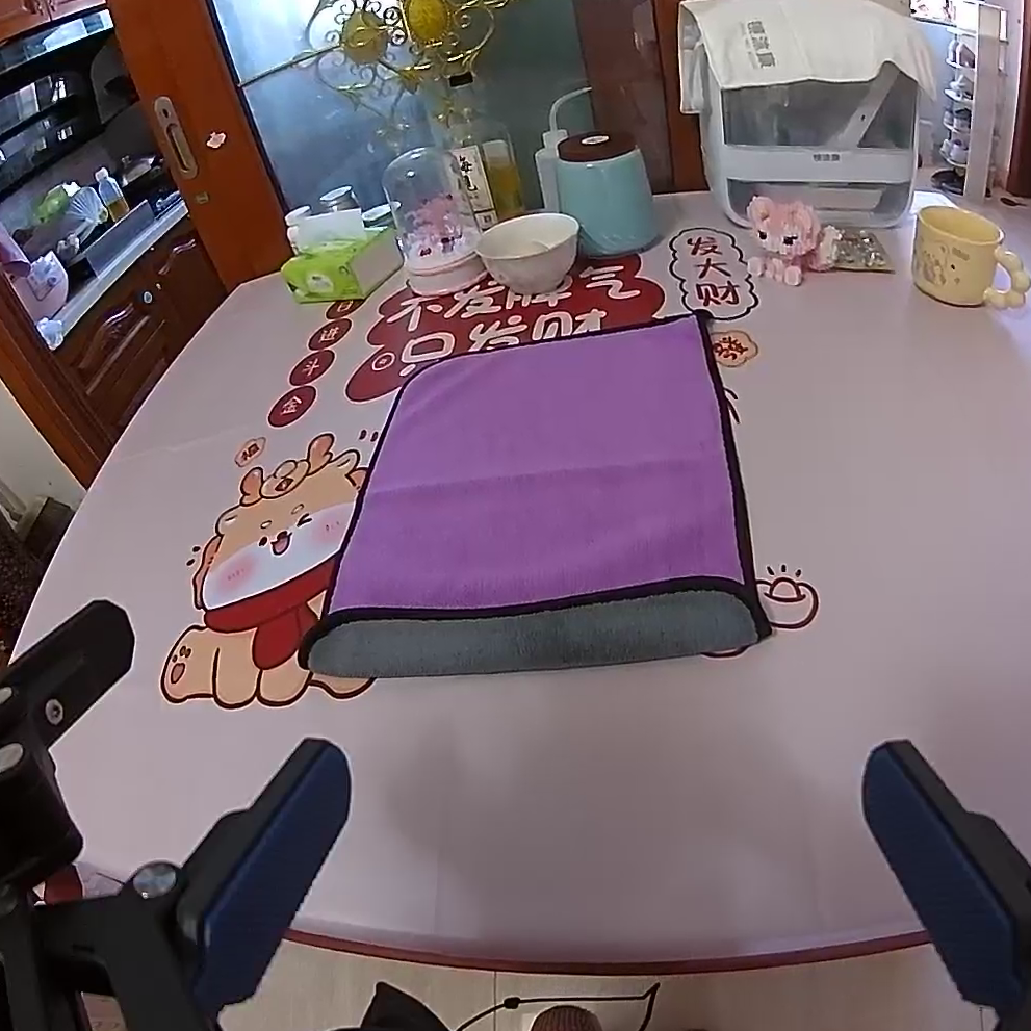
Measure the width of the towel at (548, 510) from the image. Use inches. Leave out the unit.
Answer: 11.6
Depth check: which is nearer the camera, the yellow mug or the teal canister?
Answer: yellow mug
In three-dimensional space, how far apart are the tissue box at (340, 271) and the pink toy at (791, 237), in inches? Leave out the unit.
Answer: 20.8
